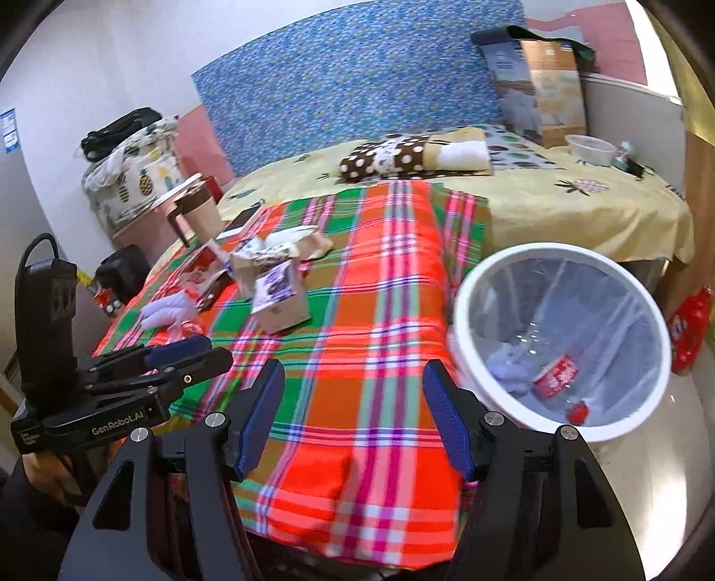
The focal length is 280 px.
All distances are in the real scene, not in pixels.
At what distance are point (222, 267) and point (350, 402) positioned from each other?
0.281 m

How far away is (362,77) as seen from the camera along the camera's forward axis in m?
1.072

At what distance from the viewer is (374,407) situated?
184 millimetres

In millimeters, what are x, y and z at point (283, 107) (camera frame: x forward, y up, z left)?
(1216, 1039, 369)

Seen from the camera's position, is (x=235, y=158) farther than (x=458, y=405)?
Yes

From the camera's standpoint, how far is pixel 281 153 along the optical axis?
1404 millimetres

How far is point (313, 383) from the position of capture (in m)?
0.213

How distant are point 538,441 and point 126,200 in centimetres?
143.4

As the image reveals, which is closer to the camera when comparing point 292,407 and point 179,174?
point 292,407

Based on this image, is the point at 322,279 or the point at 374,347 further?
the point at 322,279

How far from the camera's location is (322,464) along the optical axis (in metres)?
0.159

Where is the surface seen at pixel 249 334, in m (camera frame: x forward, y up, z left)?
(0.285, -0.042, 0.111)

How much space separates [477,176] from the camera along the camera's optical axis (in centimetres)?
65.4

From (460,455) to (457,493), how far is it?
4.28 inches

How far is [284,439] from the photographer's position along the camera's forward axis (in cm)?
17.9

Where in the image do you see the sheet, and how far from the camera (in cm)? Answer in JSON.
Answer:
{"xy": [559, 201], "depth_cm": 47.3}

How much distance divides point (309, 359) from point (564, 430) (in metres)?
0.203

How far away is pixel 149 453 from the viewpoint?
0.053 m

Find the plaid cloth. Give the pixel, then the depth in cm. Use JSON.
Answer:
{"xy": [393, 286], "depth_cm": 27.6}
